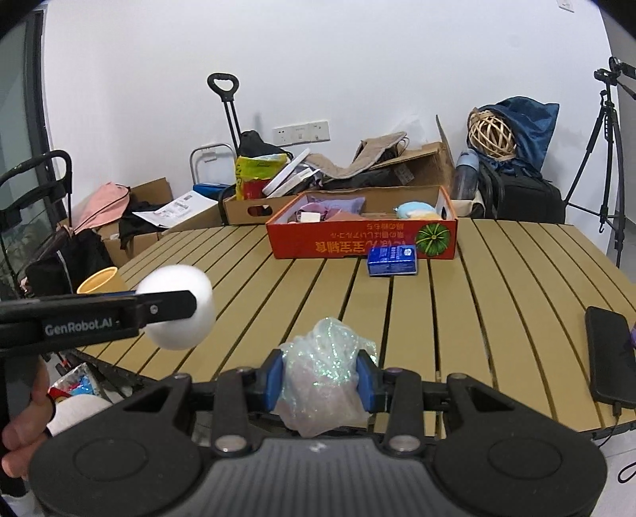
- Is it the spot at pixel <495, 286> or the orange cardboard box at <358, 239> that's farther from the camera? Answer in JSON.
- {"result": "orange cardboard box at <358, 239>"}
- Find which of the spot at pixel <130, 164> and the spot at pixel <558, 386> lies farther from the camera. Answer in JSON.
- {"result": "spot at pixel <130, 164>"}
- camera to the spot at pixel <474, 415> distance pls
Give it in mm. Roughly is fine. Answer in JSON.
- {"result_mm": 63}
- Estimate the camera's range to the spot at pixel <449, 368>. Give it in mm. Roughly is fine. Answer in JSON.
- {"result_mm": 274}
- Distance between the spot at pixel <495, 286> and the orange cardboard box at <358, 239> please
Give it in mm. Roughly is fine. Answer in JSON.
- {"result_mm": 234}
